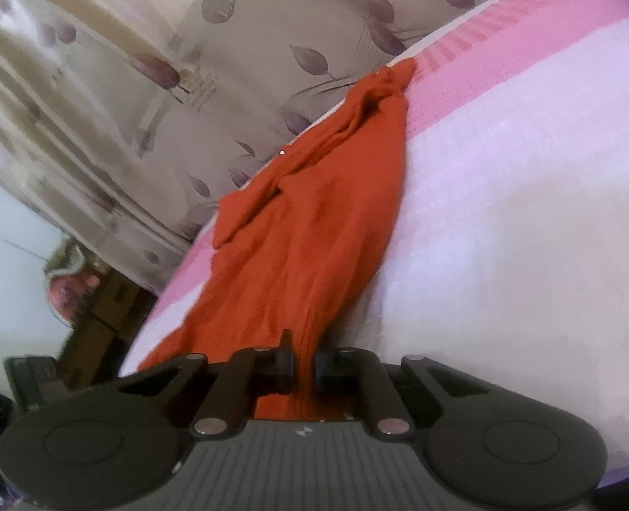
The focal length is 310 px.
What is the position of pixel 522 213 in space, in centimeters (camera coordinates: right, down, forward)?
(9.2, -1.9, 11.3)

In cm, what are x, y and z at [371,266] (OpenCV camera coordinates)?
(3.0, 0.6, 15.8)

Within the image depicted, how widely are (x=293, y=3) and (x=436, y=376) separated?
62.6cm

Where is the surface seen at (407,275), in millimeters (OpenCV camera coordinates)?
(46, 10, 150)

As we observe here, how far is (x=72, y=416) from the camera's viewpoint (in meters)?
0.045

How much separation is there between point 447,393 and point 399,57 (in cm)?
56.7

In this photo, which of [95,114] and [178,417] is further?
[95,114]

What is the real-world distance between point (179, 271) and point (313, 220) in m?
0.720

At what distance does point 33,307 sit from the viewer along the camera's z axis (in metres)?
1.082

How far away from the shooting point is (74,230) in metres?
1.035

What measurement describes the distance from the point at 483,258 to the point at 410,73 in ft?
1.104

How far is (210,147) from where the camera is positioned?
0.735 m

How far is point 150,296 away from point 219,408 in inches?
52.34

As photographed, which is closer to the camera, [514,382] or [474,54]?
[514,382]

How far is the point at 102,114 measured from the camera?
26.92 inches

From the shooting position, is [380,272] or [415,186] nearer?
[380,272]

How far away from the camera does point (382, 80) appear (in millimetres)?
343

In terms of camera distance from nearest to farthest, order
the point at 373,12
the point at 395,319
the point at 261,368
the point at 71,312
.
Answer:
1. the point at 261,368
2. the point at 395,319
3. the point at 373,12
4. the point at 71,312

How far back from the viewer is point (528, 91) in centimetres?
15.0

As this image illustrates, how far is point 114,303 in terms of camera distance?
1090mm

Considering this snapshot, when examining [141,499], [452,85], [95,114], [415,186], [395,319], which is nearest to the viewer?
[141,499]

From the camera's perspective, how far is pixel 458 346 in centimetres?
10.3

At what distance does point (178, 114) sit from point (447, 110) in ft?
2.214
